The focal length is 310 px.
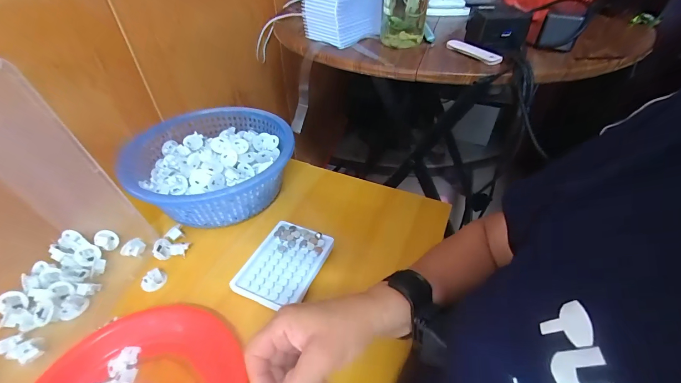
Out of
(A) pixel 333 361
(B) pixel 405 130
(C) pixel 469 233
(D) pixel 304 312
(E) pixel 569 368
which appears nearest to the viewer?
(E) pixel 569 368

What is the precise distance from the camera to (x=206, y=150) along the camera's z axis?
53.3 centimetres

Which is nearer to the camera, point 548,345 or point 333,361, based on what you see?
point 548,345

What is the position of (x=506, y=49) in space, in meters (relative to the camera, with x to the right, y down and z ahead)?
(0.263, -0.226, 0.489)

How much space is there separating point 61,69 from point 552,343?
2.272ft

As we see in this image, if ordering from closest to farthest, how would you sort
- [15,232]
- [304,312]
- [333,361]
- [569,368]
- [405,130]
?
[569,368] < [333,361] < [304,312] < [15,232] < [405,130]

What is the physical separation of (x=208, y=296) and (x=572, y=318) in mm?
432

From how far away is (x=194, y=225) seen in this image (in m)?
0.511

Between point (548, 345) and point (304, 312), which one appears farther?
point (304, 312)

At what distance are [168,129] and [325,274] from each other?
1.379 ft

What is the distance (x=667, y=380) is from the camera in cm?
13.5

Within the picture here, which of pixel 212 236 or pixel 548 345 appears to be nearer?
pixel 548 345

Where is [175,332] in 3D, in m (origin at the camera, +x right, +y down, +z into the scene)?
(-0.203, 0.174, 0.380)

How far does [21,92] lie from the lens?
334 mm

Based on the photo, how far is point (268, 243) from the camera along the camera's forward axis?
47.3 centimetres

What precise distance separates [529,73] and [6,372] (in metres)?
0.758

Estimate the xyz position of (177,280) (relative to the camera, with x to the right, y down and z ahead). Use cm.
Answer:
(-24.0, 13.0, 45.3)

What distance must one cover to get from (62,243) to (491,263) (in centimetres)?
60.7

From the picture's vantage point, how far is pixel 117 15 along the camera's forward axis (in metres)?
0.518

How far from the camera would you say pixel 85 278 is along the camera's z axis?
17.23 inches

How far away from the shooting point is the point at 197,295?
445 mm

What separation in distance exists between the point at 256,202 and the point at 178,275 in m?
0.158

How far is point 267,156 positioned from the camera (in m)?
0.561
